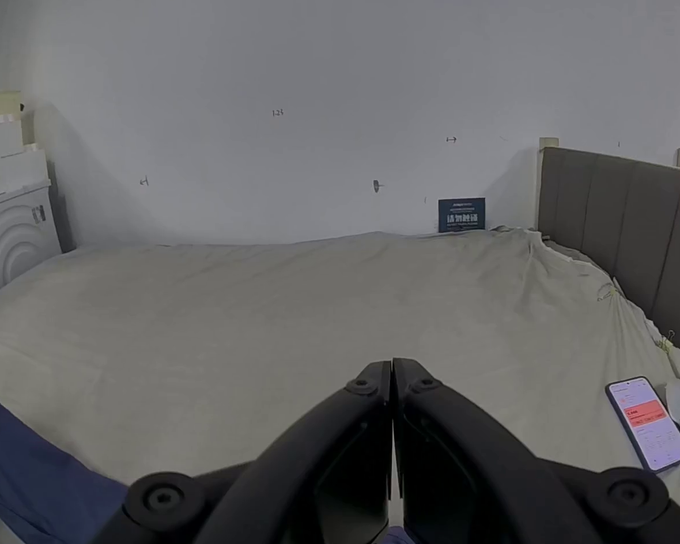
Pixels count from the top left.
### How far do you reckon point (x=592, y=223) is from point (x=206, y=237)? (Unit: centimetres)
133.3

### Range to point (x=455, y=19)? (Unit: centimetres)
83.4

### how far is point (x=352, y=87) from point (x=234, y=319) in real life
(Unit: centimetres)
82.2

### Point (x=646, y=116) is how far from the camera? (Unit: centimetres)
82.4

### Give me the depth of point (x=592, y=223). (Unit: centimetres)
63.5

